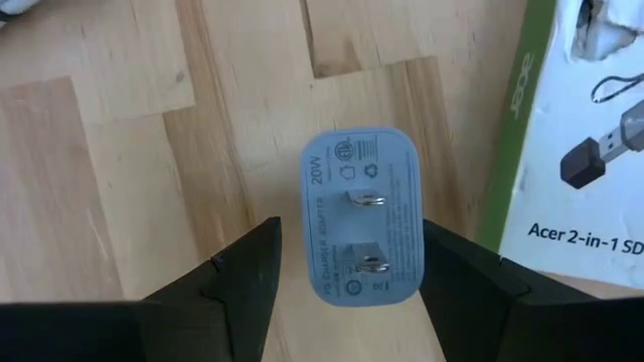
The z-distance from the camera to the point at 447,249 is 83 millimeters.
Out of the point at 29,207 and the point at 634,115, the one further from the camera is the point at 29,207.
The point at 149,118 lies at roughly 119 millimeters from the camera.
From the lens, the point at 573,203 is about 100 millimeters away.
The actual distance between the point at 298,178 and the point at 149,118 is close to 58 millimeters.
The straight-line distance between the point at 120,78 and the point at 573,203 is 158 millimeters.
The distance between the lens and the point at 120,78 is 118 millimeters.
